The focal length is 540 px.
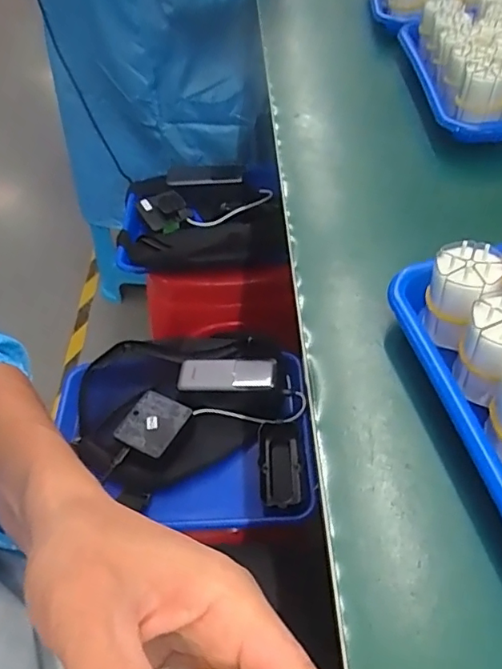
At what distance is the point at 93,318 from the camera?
4.962ft

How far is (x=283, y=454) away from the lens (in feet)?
2.25

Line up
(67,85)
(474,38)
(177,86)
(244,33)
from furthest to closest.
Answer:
(67,85) → (177,86) → (244,33) → (474,38)

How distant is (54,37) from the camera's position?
41.32 inches

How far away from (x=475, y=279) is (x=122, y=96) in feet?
3.09

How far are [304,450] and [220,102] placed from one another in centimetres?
68.8

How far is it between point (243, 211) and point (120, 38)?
39.0 centimetres

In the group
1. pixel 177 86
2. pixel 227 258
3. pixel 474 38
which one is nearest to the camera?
pixel 474 38

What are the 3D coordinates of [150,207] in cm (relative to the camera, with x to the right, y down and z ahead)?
(-16.2, -20.4, 87.0)

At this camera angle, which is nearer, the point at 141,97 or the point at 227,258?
the point at 227,258

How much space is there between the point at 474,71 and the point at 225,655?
48.5cm

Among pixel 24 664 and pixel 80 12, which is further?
pixel 80 12

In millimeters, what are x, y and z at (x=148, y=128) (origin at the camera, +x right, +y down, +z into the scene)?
(-203, -408, 1072)

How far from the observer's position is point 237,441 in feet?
2.26

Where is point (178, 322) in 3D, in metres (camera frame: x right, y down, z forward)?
(-0.115, -0.020, 0.862)

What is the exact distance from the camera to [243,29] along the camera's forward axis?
0.88 m

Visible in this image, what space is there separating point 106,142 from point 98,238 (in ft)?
0.93

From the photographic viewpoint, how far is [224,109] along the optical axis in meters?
1.02

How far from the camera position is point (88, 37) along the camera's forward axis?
3.256 feet

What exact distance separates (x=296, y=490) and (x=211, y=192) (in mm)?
522

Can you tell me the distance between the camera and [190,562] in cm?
19.3

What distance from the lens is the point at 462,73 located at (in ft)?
1.58
